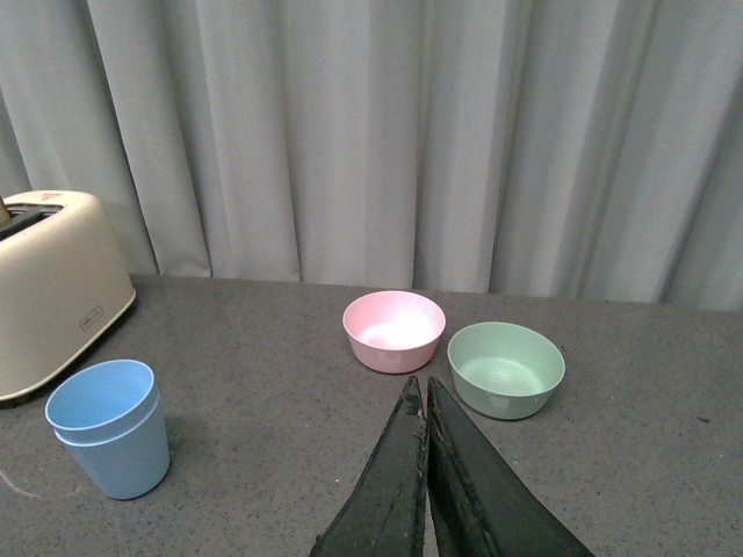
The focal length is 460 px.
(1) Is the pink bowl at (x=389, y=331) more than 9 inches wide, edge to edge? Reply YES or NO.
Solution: NO
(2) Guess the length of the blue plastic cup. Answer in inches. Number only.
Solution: 4.5
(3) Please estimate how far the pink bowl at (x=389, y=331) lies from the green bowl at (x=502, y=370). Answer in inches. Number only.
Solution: 5.7
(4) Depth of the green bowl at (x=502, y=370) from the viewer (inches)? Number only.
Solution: 20.5
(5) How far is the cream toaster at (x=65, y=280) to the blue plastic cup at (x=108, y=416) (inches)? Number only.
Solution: 8.6
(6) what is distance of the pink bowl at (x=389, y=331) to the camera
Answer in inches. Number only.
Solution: 23.0
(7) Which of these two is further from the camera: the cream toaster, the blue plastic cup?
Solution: cream toaster
